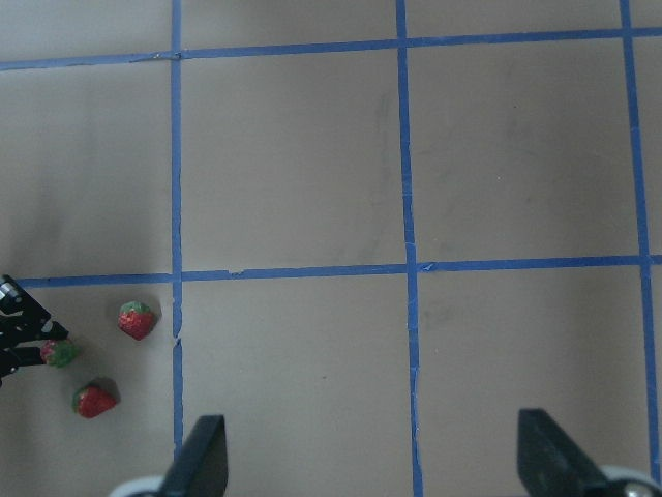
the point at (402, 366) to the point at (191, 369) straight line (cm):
21.6
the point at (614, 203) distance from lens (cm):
48.7
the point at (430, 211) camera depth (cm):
49.3
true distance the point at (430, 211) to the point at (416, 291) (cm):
8.3
